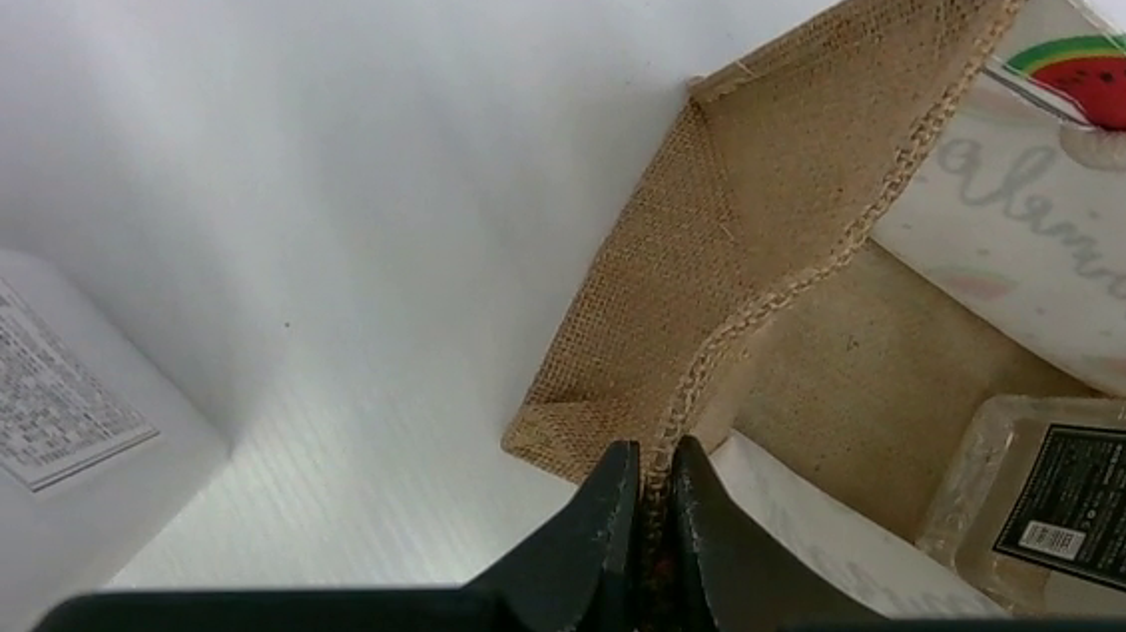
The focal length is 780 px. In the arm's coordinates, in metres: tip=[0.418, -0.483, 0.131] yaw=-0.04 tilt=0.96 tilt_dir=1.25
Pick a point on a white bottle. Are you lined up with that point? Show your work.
White bottle: pixel (108, 451)
Going straight down, the gripper lands at: (548, 433)
Error right in the picture ≈ -0.096 m
Error up in the picture ≈ 0.003 m
Picture right, in the arm's axes = (cos(yaw), sin(yaw)) = (cos(-0.04), sin(-0.04)) = (0.999, -0.040)
Picture up, in the arm's axes = (-sin(yaw), cos(yaw)) = (0.040, 0.999)
Move = error right × picture right + error up × picture up = -0.096 × (0.999, -0.040) + 0.003 × (0.040, 0.999) = (-0.096, 0.007) m
Target = tip + move = (0.418, -0.483) + (-0.096, 0.007) = (0.322, -0.476) m
Distance to move = √((-0.096)² + 0.007²) = 0.096 m
Lined up (within 0.02 m)? 0.096 ≥ 0.02, so no
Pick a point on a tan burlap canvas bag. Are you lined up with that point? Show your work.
Tan burlap canvas bag: pixel (851, 355)
Going straight down, the gripper lands at: (548, 433)
Error right in the picture ≈ 0.113 m
Error up in the picture ≈ 0.025 m
Picture right, in the arm's axes = (cos(yaw), sin(yaw)) = (cos(-0.04), sin(-0.04)) = (0.999, -0.040)
Picture up, in the arm's axes = (-sin(yaw), cos(yaw)) = (0.040, 0.999)
Move = error right × picture right + error up × picture up = 0.113 × (0.999, -0.040) + 0.025 × (0.040, 0.999) = (0.114, 0.020) m
Target = tip + move = (0.418, -0.483) + (0.114, 0.020) = (0.532, -0.463) m
Distance to move = √(0.114² + 0.020²) = 0.116 m
Lined up (within 0.02 m)? 0.116 ≥ 0.02, so no
